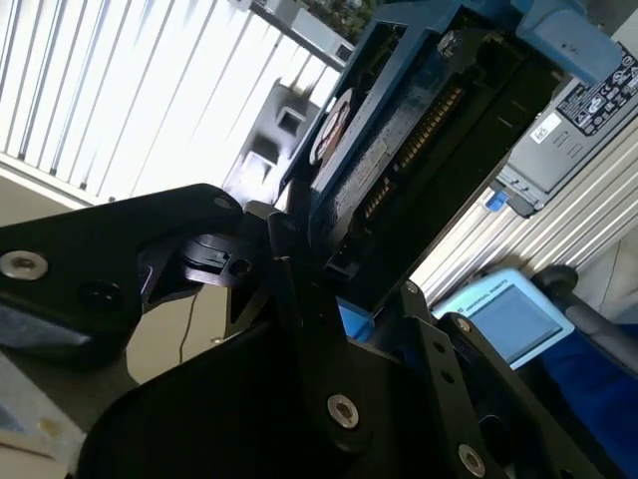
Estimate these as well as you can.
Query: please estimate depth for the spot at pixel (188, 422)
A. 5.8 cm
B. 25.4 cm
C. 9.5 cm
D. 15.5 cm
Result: A
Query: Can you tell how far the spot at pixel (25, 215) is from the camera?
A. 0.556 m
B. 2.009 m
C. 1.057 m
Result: A
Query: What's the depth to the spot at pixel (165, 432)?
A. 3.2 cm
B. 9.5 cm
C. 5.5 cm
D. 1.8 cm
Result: C
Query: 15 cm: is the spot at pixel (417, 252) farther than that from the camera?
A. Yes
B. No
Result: B
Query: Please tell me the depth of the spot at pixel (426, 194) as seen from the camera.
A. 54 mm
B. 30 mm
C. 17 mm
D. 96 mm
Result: D
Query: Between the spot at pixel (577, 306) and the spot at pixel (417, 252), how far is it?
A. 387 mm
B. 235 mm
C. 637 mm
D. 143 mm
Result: C
